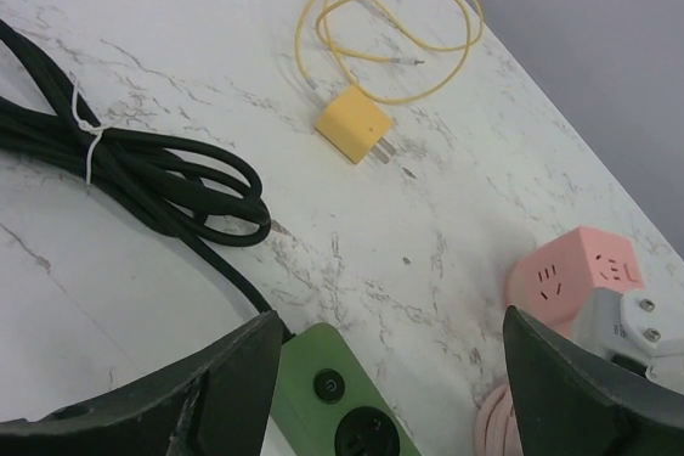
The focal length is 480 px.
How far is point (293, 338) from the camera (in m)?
0.242
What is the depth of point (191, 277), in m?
0.257
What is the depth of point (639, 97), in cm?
57.6
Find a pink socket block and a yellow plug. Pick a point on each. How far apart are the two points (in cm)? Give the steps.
Pink socket block: at (552, 282), depth ≈ 33.3 cm
Yellow plug: at (352, 122), depth ≈ 33.4 cm
Gap across the image ≈ 17.9 cm
Depth gap = 33.4 - 33.3 = 0.1 cm
Total distance = sqrt(gap across the image^2 + depth gap^2) = sqrt(17.9^2 + 0.1^2) = 17.9 cm
